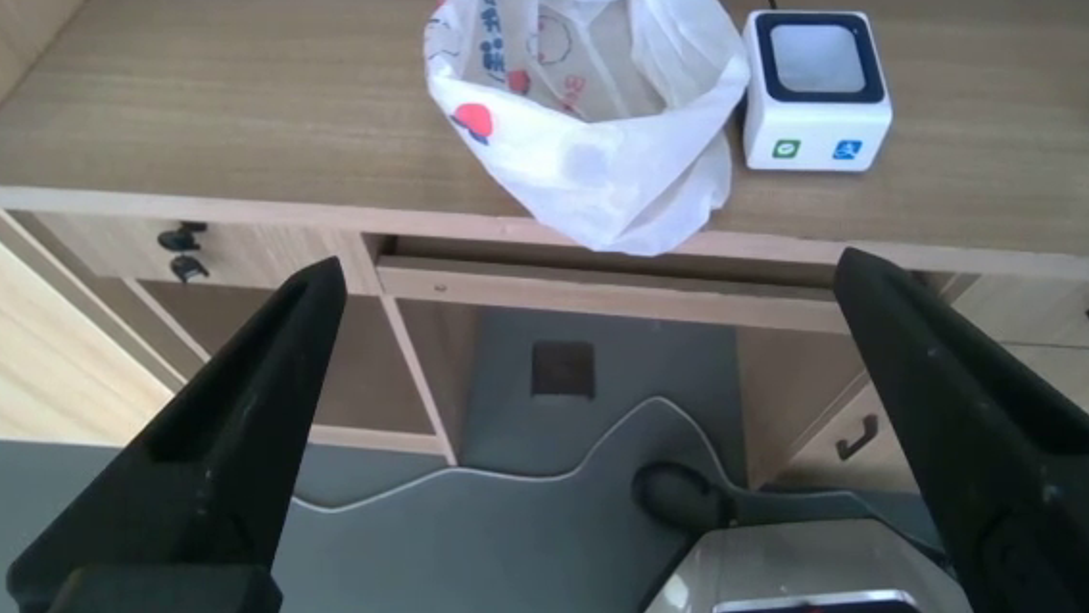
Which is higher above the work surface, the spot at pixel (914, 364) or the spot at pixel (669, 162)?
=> spot at pixel (914, 364)
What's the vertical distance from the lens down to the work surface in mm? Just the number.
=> 364
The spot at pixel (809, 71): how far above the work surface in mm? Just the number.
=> 61
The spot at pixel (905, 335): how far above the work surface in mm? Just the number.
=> 273
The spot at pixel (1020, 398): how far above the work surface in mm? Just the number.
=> 280
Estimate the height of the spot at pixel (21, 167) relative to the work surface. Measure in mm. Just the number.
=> 0
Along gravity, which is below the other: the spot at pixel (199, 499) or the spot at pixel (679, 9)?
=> spot at pixel (679, 9)
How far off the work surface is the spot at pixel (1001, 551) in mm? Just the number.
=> 276
